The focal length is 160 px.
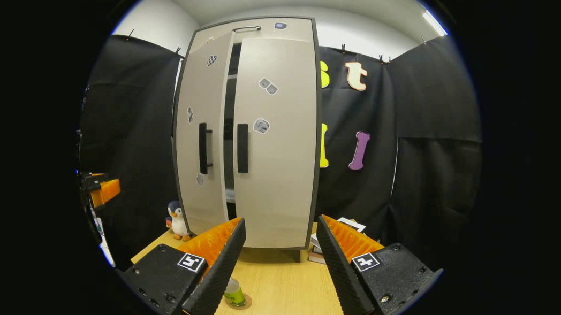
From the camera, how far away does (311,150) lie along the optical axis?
0.494 m

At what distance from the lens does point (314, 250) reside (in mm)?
567

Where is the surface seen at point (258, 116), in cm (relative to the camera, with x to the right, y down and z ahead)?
(-6.2, -13.0, 44.2)

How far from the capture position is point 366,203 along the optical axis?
1.098 meters

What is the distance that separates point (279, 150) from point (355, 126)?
787mm

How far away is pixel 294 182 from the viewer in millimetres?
495

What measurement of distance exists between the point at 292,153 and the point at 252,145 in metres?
0.119

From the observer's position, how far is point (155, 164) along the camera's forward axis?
74.6 centimetres

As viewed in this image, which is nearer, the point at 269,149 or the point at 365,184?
the point at 269,149

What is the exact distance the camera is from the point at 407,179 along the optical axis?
89.3cm

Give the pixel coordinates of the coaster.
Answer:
(248, 302)

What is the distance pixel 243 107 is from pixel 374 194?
46.08 inches

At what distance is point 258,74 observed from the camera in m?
0.424

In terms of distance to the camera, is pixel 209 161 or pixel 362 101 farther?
pixel 362 101

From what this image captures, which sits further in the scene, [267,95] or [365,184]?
[365,184]

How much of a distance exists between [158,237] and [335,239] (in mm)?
1194

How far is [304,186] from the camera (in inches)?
19.87

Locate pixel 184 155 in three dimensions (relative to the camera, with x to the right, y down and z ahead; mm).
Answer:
(-345, -10, 511)
